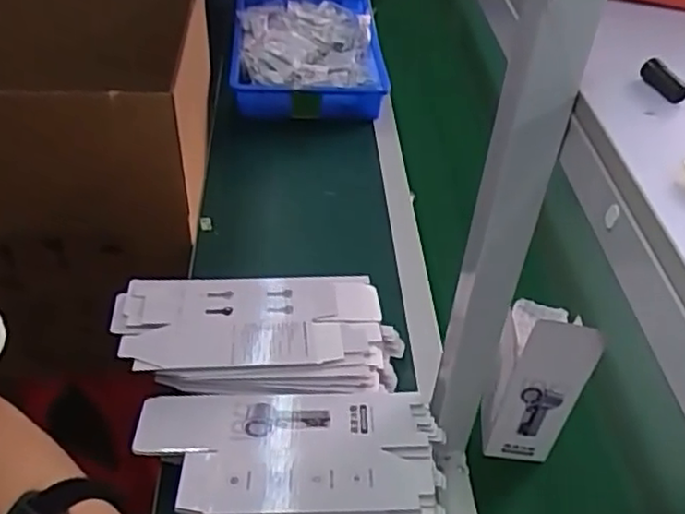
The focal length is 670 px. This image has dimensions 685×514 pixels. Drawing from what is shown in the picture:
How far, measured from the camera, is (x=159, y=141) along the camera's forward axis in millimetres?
878

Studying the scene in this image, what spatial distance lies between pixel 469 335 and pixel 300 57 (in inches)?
27.06

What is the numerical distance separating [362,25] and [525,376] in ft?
2.984

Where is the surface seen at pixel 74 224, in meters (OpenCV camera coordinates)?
(-0.378, -0.046, 0.966)

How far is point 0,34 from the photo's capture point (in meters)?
1.116

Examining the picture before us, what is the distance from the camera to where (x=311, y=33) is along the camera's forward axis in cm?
137.5

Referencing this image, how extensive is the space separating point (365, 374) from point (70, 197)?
491mm

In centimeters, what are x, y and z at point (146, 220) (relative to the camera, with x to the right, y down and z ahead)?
(-27.5, -5.2, 95.8)

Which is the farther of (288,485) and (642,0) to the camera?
(288,485)

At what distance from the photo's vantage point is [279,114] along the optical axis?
1232 millimetres

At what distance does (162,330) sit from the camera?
77.5 centimetres

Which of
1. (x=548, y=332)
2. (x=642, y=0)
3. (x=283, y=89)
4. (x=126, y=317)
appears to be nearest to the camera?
(x=642, y=0)

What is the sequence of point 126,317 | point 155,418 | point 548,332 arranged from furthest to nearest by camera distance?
point 126,317, point 155,418, point 548,332

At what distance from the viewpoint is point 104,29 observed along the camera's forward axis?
107.5 centimetres

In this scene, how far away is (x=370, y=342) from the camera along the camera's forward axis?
2.580 feet

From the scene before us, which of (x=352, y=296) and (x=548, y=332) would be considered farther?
(x=352, y=296)

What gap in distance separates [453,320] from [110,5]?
75.5 centimetres

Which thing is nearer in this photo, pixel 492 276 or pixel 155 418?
pixel 155 418

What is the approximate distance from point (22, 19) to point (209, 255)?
49.4 cm

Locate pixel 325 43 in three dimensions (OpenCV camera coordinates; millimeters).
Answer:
(-35, -432, 1355)

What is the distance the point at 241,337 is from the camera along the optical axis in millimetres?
778

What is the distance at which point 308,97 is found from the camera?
47.68 inches

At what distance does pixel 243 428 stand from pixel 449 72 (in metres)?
1.320
